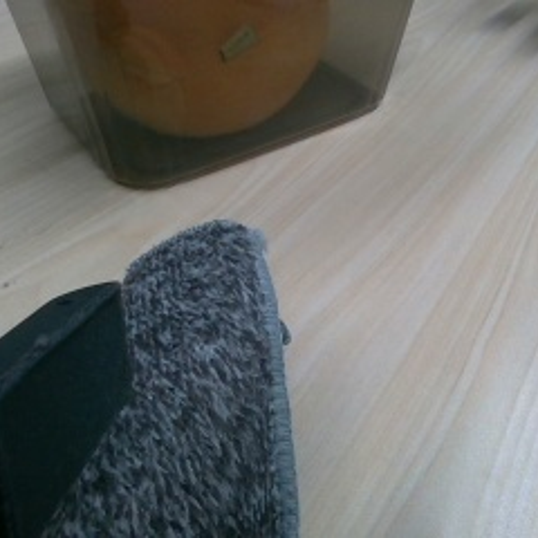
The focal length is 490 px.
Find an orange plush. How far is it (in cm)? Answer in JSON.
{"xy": [198, 63], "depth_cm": 22.6}
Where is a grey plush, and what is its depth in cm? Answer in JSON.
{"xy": [189, 474], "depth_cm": 11.5}
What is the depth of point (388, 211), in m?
0.262
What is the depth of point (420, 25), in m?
0.444
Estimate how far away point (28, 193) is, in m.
0.251
